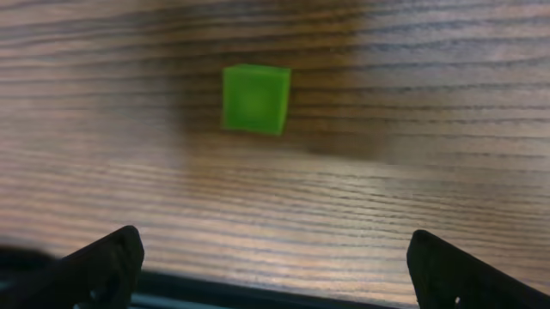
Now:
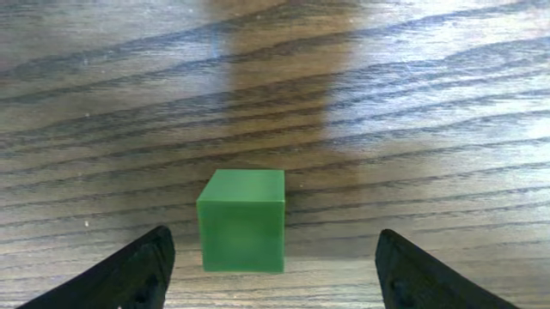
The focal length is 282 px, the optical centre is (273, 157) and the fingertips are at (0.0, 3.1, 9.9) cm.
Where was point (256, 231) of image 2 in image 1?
[263, 98]
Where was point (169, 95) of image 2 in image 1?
out of view
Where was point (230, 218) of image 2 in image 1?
[247, 86]
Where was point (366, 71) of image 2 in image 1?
out of view
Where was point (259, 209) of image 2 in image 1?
[268, 79]
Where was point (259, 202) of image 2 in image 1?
[268, 74]
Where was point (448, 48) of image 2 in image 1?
out of view
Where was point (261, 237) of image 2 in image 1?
[267, 103]
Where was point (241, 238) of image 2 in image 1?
[253, 103]
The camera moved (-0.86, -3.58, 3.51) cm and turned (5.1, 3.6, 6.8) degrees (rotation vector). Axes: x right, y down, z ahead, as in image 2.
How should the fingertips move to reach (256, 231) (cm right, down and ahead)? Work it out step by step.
In image 1: (263, 98)
Lens distortion: small
Corrected for the turn = (263, 98) rotated by (-5.1, -3.6, -6.8) degrees = (240, 126)
Shift in y = 126 − 231 = -105 px
Pixels from centre = 126 − 157 = -31 px
Depth = (focal length × move down − pixels from centre × move ahead) / shift = (282 × (-3.58) − (-31) × 3.51) / (-105) = (-1009.56 − (-108.81)) / (-105) = -900.75 / (-105) = 8.6 cm
Right of the camera = (x − centre x) × depth / focal length = (256 − 273) × 8.6 / 282 = -0.5 cm
Down from the camera = (y − centre y) × depth / focal length = (231 − 157) × 8.6 / 282 = 2.3 cm
From the fingertips = (right, down, depth) − fingertips = (-0.5, 2.3, 8.6) − (0.0, 3.1, 9.9) = (-0.5, -0.8, -1.3) cm
Between the fingers? maybe
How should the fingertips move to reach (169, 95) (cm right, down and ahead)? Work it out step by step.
In image 1: out of view, so can't triangulate
Depth ≈ 10.0 cm
Right of the camera = (x − centre x) × depth / focal length = (169 − 273) × 10.0 / 282 = -3.7 cm
Down from the camera = (y − centre y) × depth / focal length = (95 − 157) × 10.0 / 282 = -2.2 cm
From the fingertips = (right, down, depth) − fingertips = (-3.7, -2.2, 10.0) − (0.0, 3.1, 9.9) = (-3.7, -5.3, 0.1) cm
Between the fingers? no
